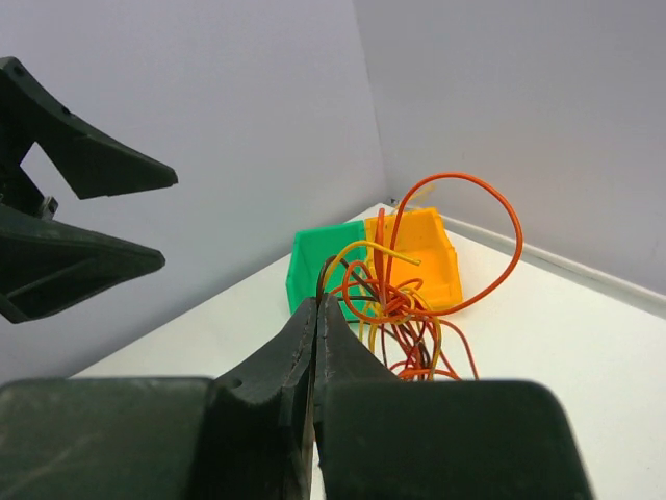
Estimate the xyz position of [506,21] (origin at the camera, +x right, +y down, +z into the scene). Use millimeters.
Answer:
(221, -299, 526)

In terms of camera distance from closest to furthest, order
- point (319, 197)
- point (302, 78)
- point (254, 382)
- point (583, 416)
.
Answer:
point (254, 382), point (583, 416), point (302, 78), point (319, 197)

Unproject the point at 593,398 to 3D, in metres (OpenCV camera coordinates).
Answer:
(0.275, 0.155, 0.433)

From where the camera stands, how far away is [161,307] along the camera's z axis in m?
0.725

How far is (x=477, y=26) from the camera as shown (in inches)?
22.23

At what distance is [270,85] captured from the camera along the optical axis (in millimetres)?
697

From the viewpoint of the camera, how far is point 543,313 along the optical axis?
546 mm

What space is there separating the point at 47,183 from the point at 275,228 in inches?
14.63

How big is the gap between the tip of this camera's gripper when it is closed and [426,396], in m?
0.117

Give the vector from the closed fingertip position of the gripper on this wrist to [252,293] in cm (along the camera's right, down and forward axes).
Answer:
(-14.2, 5.2, 58.2)

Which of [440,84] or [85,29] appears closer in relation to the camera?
[85,29]

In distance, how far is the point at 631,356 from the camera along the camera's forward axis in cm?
46.4

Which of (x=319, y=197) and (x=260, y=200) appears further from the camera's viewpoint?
(x=319, y=197)

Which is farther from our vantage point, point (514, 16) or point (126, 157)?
point (514, 16)

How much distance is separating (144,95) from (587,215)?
0.655 meters

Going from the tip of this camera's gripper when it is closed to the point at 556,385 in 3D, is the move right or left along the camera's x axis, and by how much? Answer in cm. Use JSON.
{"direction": "right", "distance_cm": 25.2}

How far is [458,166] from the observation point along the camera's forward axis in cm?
72.6

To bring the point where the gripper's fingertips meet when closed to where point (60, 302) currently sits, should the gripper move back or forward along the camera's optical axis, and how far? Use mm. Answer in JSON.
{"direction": "forward", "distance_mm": 91}

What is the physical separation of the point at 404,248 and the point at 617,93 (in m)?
0.367

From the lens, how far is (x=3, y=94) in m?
0.249

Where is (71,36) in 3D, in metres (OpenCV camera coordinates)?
(-0.341, -0.279, 0.526)

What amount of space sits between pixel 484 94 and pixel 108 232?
1.999 ft

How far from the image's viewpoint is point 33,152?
0.544m

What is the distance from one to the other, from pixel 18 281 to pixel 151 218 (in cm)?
46.4

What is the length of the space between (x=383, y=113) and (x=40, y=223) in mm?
706

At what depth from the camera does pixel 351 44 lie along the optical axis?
0.756 meters

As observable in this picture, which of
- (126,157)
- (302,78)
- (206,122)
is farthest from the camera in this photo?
(302,78)
